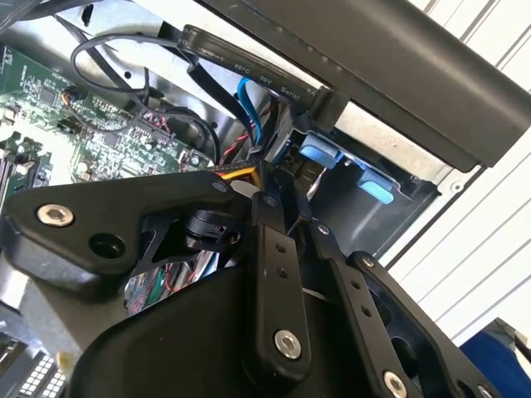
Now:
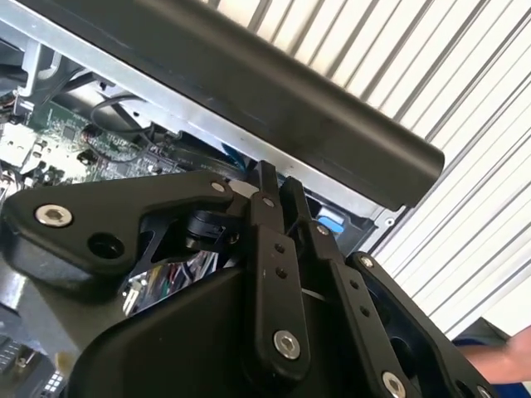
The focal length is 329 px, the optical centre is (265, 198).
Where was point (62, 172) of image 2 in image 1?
[40, 144]
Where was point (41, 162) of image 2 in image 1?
[15, 133]
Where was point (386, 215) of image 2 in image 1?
[453, 177]
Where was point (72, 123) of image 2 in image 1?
[51, 84]
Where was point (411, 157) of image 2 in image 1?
[496, 99]
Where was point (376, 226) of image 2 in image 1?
[439, 193]
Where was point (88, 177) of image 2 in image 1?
[70, 149]
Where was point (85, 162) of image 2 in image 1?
[67, 130]
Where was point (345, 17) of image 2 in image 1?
out of view
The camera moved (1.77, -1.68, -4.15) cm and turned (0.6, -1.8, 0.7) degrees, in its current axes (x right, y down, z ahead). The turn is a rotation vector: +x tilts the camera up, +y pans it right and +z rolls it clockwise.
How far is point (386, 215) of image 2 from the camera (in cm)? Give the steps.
Same point in image 1: (453, 177)
Lens distortion: small
Corrected for the turn = (453, 177) rotated by (-0.6, 1.8, -0.7) degrees = (467, 178)
Disparity in x = 467 - 386 = 81 px
Pixels from centre = 467 - 265 = 202 px
Depth = (focal length * move right - pixels from centre * move ahead) / disparity = (329 * 1.77 - 202 * (-4.15)) / 81 = (582.33 - (-838.3)) / 81 = 1420.63 / 81 = 17.5 cm
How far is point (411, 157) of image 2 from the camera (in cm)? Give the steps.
Same point in image 1: (496, 99)
Lens distortion: small
Corrected for the turn = (496, 99) rotated by (-0.6, 1.8, -0.7) degrees = (510, 98)
Disparity in x = 510 - 411 = 99 px
Pixels from centre = 510 - 265 = 245 px
Depth = (focal length * move right - pixels from centre * move ahead) / disparity = (329 * 1.77 - 245 * (-4.15)) / 99 = (582.33 - (-1016.75)) / 99 = 1599.08 / 99 = 16.2 cm
